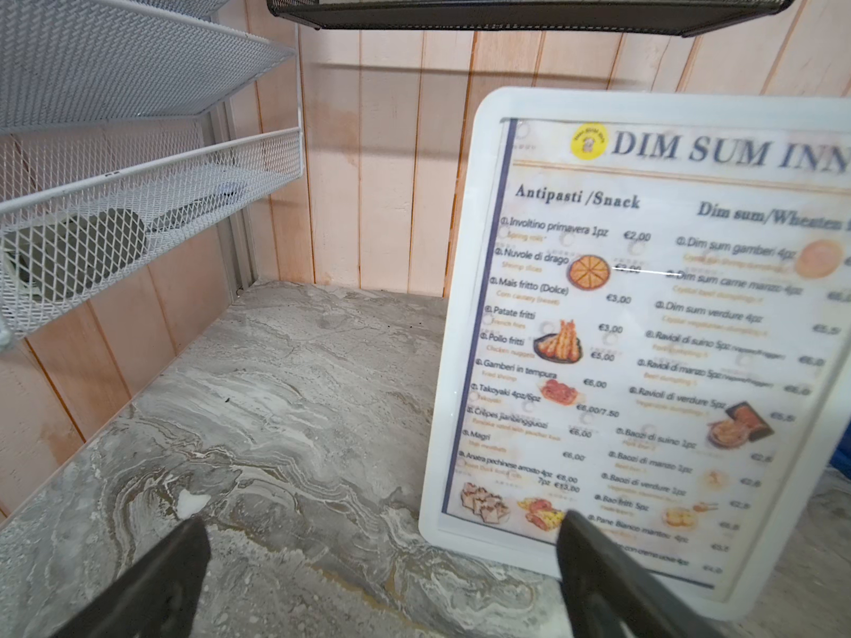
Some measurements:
Q: fingertips—the menu holder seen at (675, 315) distance in millimeters?
A: 146 mm
